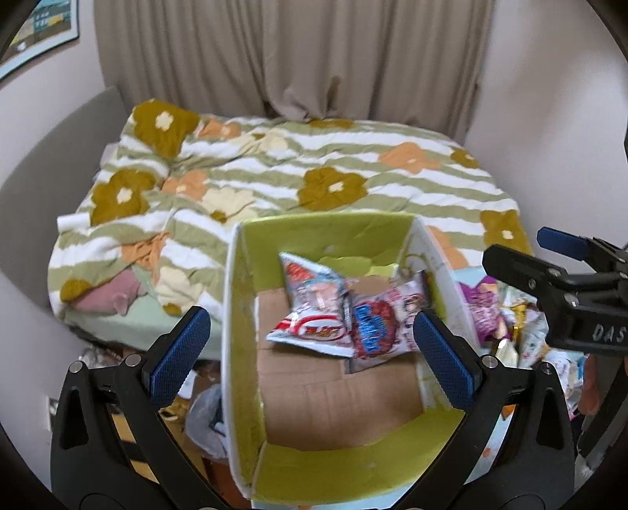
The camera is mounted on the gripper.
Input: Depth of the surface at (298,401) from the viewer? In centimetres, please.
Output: About 25.5 centimetres.
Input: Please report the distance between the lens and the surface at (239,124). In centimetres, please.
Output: About 107.4 centimetres.
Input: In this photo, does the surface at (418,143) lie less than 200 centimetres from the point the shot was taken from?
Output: Yes.
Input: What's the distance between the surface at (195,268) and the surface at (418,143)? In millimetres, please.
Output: About 1060 millimetres.
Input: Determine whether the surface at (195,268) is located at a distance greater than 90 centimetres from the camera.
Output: No.
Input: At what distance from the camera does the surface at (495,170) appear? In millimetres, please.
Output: About 1039 millimetres.
